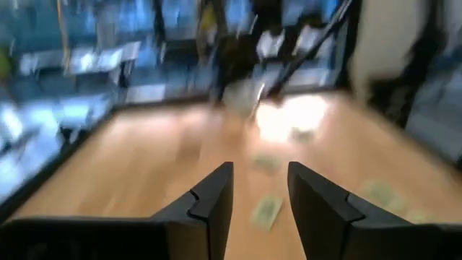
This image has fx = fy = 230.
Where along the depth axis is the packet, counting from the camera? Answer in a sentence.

That's 33.4 cm.

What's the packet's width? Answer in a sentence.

I'd estimate 3.2 cm.

